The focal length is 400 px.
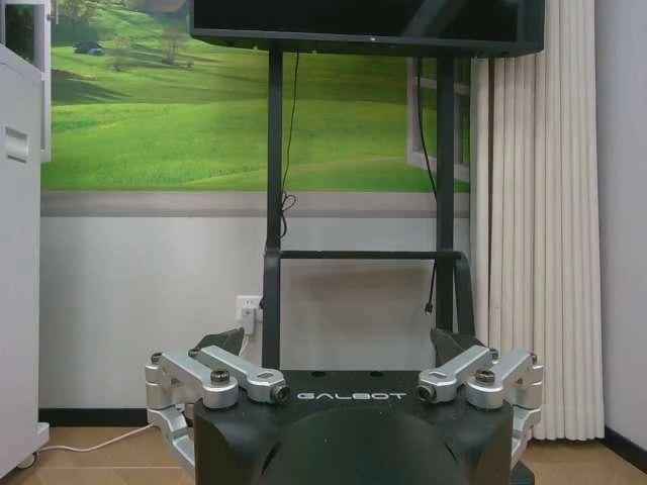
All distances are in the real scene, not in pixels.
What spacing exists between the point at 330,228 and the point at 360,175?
20.2cm

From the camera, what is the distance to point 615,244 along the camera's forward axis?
1149 millimetres

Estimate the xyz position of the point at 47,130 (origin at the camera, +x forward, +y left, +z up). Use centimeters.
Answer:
(126.4, 87.2, 36.9)

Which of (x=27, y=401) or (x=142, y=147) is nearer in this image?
(x=27, y=401)

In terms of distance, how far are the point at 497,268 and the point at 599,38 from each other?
0.770 meters

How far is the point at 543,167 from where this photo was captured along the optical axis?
45.93 inches

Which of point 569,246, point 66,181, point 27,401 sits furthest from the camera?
point 66,181

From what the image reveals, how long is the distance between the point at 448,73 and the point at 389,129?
0.784ft

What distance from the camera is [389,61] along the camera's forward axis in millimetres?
1297

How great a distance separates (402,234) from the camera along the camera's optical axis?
1.307 meters

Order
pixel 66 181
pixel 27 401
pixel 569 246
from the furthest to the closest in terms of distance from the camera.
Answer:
pixel 66 181 → pixel 569 246 → pixel 27 401

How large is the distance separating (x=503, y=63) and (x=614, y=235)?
0.607 m

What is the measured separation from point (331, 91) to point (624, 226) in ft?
3.152

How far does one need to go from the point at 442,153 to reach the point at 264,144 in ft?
1.839

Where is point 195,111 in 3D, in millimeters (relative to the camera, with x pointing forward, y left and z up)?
(1284, 398, 436)

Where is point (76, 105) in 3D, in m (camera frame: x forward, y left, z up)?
(1.273, 0.782, 0.453)

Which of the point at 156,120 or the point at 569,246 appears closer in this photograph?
the point at 569,246

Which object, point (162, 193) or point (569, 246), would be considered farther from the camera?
point (162, 193)

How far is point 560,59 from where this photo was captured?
3.843ft

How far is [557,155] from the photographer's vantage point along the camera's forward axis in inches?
45.90

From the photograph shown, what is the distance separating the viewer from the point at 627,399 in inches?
44.01

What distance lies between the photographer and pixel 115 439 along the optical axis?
3.930 ft

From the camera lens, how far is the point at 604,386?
3.907 feet
